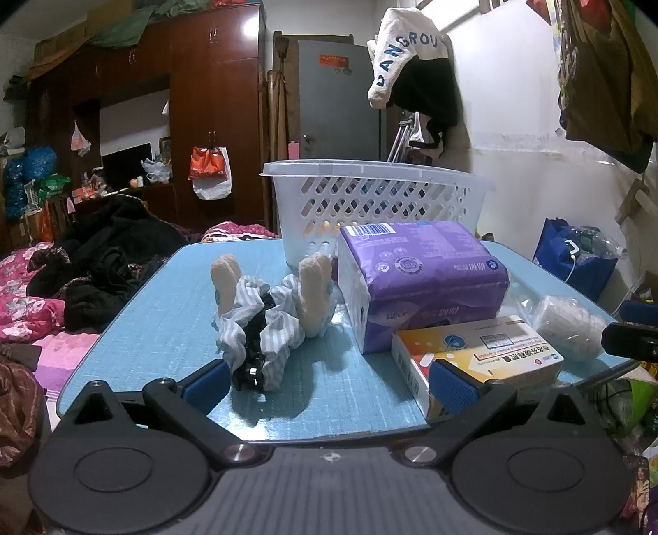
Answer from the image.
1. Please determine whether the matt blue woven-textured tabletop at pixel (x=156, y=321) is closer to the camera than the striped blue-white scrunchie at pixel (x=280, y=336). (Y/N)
N
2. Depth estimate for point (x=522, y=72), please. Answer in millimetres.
749 mm
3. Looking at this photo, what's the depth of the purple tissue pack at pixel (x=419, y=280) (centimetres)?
20.3 cm
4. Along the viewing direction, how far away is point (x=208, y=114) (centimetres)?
208.5 cm
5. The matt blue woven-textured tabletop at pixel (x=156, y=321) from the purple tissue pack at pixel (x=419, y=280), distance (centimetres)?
24.3 cm
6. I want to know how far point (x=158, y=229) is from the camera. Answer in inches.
50.4 in
